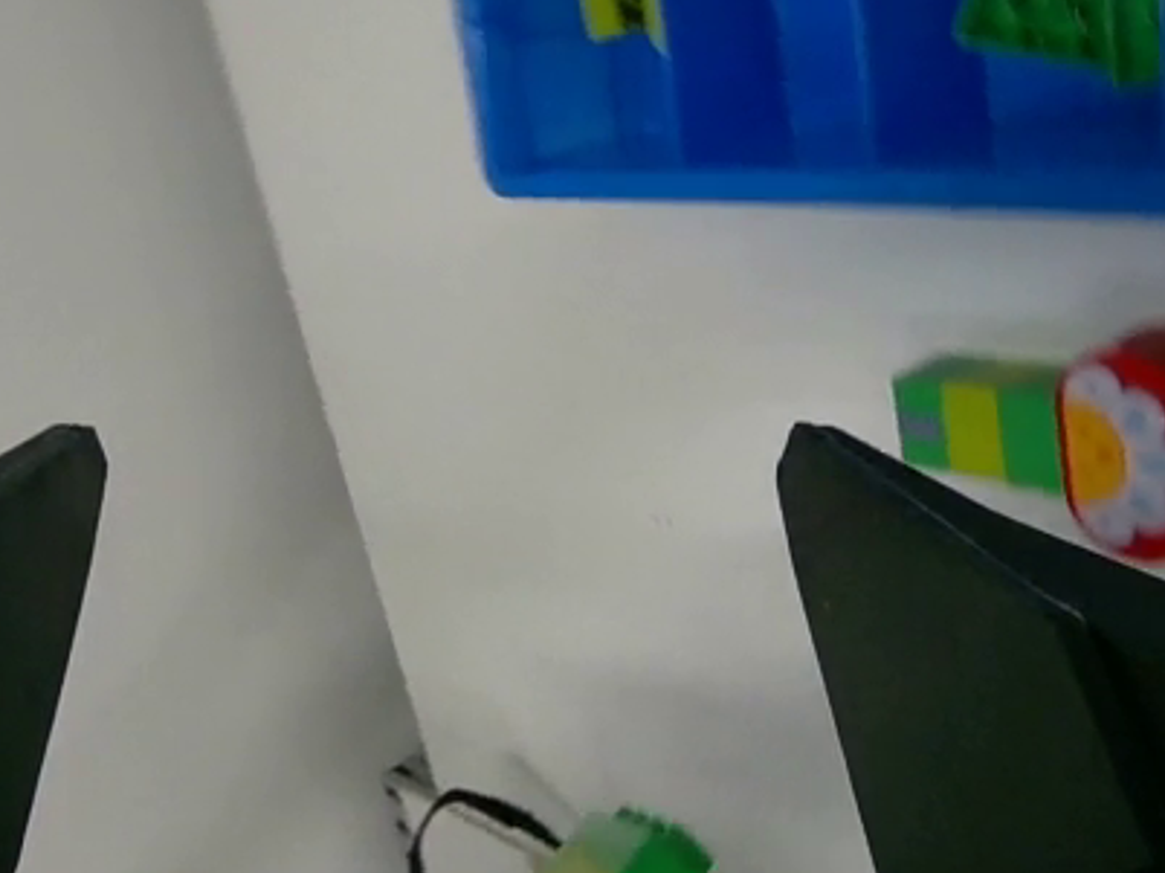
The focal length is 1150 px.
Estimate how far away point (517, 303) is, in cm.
61.8
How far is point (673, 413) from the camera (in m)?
0.531
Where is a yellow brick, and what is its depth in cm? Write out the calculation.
Pixel: (972, 413)
Edges: (968, 382), (979, 477)
Span in the image = √((979 − 968)² + (477 − 382)²) = 96 px
True span ≈ 3.2 cm
Distance from the camera = focal length × true span / span in the image = 1150 × 3.2 / 96 = 38.3 cm
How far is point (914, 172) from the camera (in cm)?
29.2
